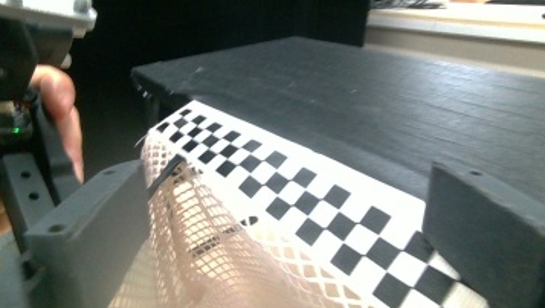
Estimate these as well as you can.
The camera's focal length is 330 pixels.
> How far are point (x=341, y=9) and point (x=342, y=137) from each other?
(a) 18 centimetres
(b) 68 centimetres
(c) 35 centimetres
(d) 132 centimetres
d
> Depth reading at point (x=40, y=14)?
(a) 10 centimetres
(b) 18 centimetres
(c) 6 centimetres
a
> Report the depth value at point (x=241, y=130).
(a) 28 centimetres
(b) 17 centimetres
b
> How far is point (x=61, y=176) from point (x=241, y=130)?
(a) 14 centimetres
(b) 5 centimetres
(c) 9 centimetres
(d) 22 centimetres
c
> Which is the closer of the two, point (x=61, y=176) or point (x=34, y=266)?
(a) point (x=34, y=266)
(b) point (x=61, y=176)
a
> Tell me how far into the scene point (x=341, y=9) sits, measured from the camera.
(a) 134 centimetres
(b) 76 centimetres
a
> Is point (x=342, y=137) nearer than 8.8 centimetres to the camera or not?
(a) No
(b) Yes
a
